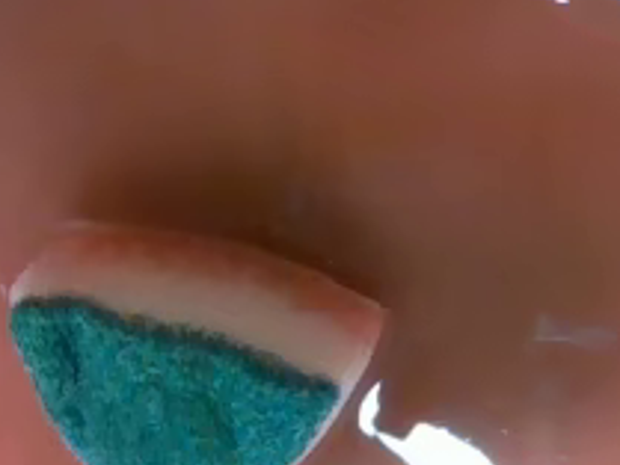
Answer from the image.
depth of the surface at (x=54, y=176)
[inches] 6.5
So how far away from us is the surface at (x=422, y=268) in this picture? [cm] 15.9
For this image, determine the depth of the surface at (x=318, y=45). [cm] 14.9
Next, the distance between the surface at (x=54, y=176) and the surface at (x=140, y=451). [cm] 4.7
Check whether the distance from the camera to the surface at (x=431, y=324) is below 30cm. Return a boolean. true
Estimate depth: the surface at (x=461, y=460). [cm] 17.1
